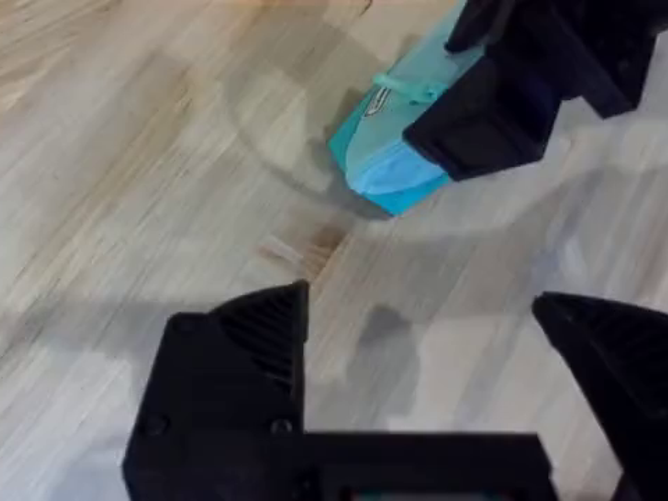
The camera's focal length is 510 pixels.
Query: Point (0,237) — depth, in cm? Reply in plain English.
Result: Along the camera's viewing axis, point (0,237) is 30.1 cm out.
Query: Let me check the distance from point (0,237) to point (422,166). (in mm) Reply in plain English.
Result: In the real scene, point (0,237) and point (422,166) are separated by 272 mm, point to point.
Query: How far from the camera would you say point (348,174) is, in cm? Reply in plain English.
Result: Point (348,174) appears at a camera distance of 35.0 cm.
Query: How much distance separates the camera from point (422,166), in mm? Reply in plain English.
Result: Looking through the camera, point (422,166) is about 348 mm away.
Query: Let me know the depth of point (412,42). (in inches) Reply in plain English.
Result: Measured from the camera, point (412,42) is 16.5 in away.
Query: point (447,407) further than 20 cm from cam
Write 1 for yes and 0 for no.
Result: 1
